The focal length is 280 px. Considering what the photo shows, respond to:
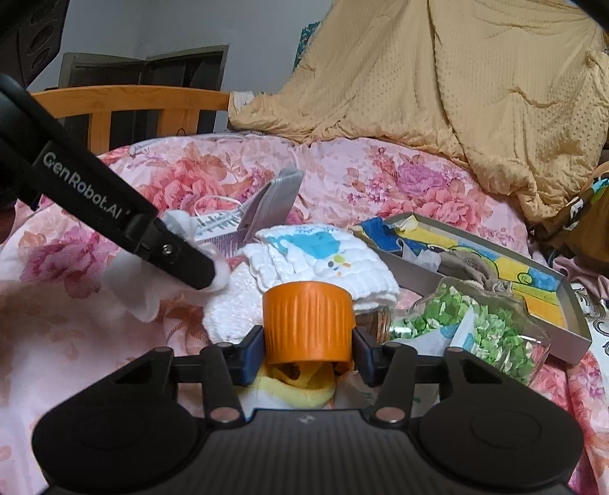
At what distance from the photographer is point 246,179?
42.4cm

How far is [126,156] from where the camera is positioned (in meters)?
0.304

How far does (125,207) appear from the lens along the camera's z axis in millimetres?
78

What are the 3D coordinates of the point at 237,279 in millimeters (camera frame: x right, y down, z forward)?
(-58, 12, 226)

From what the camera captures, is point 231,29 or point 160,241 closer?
point 160,241

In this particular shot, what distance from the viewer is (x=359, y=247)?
262mm

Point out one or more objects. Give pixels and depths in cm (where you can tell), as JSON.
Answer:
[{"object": "tray", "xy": [571, 324]}, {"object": "cap", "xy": [307, 322], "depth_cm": 12.3}]

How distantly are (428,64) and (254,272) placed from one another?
101.0 centimetres

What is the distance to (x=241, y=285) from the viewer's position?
222mm

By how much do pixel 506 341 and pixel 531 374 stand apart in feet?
0.138

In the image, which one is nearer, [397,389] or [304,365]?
[397,389]

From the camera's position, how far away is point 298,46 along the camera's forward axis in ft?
3.586

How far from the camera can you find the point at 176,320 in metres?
0.174

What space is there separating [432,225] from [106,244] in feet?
1.790

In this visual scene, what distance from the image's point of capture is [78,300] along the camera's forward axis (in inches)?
6.71

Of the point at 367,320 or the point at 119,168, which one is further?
the point at 119,168

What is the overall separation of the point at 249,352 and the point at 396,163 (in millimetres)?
671

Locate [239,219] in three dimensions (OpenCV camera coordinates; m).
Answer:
(-0.083, -0.054, 0.333)
